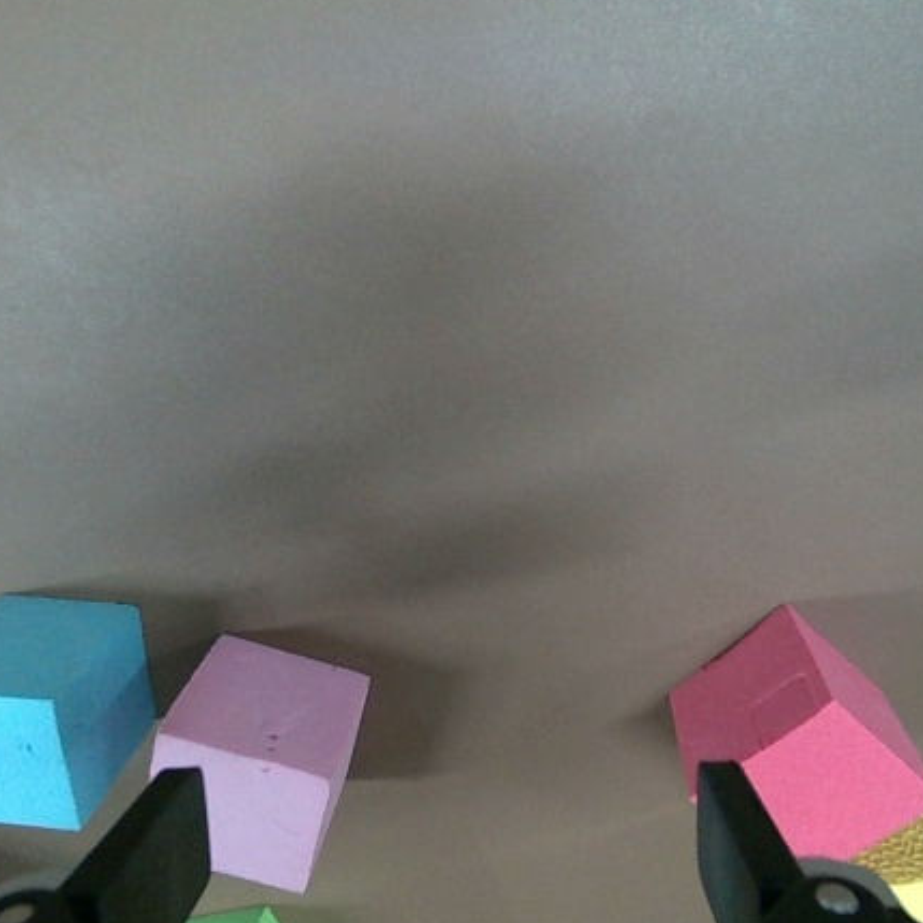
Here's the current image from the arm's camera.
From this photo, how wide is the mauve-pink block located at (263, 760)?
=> 65 mm.
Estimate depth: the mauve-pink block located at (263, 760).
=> 285 mm.
